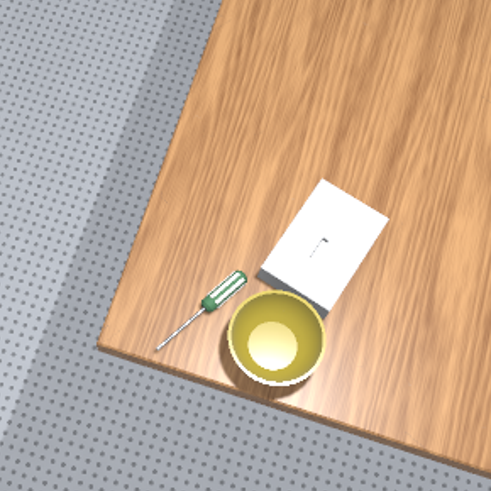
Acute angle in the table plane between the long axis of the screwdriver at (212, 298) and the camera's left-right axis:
44 degrees
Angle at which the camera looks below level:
68 degrees
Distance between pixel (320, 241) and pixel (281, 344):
0.11 meters
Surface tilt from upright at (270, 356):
90 degrees
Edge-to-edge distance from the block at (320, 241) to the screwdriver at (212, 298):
0.01 meters
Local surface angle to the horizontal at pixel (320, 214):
0 degrees
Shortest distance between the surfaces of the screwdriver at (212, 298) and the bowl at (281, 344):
0.02 meters
